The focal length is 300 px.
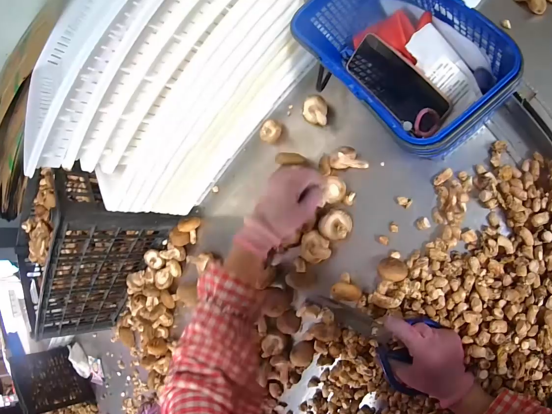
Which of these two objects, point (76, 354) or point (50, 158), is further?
point (76, 354)

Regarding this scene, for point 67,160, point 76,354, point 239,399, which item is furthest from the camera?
point 76,354

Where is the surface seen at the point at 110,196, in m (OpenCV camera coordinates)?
(-0.295, -0.025, 0.480)

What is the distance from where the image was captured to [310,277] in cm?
46.1

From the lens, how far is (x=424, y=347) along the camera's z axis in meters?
0.288

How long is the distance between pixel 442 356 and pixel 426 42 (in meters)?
0.390

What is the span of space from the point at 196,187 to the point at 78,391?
115.3cm

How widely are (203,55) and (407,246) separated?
38.8 centimetres

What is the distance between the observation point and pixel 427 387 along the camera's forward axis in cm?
28.9

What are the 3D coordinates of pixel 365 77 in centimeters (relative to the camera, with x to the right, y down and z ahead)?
(14.3, -21.0, 43.6)

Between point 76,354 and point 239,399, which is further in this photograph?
point 76,354

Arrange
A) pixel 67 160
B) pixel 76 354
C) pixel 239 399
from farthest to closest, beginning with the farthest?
1. pixel 76 354
2. pixel 67 160
3. pixel 239 399

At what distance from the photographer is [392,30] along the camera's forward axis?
346 millimetres

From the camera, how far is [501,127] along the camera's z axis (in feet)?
1.072

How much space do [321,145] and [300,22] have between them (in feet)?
0.682

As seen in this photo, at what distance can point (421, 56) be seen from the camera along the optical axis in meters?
0.332

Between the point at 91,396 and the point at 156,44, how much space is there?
1386 millimetres

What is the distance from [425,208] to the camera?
0.389 meters

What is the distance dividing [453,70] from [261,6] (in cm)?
26.5

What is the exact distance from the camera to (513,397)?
0.216 m

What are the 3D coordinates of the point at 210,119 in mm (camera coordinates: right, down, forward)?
(-100, -137, 446)

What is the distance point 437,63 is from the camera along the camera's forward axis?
1.068 ft
